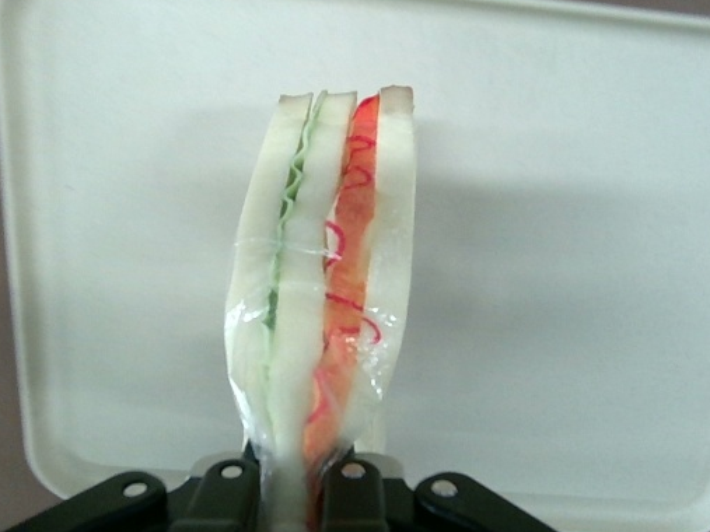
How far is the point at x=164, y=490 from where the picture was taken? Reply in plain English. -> The camera is separated from the point at x=164, y=490 by 11.4 centimeters.
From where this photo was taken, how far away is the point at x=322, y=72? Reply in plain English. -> The point at x=322, y=72 lies at roughly 23.1 centimeters from the camera.
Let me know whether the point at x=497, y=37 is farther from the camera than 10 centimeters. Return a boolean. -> true
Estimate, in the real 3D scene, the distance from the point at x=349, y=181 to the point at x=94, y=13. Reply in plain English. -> The Euclidean distance from the point at x=349, y=181 to the point at x=94, y=13 measures 15.2 centimeters.
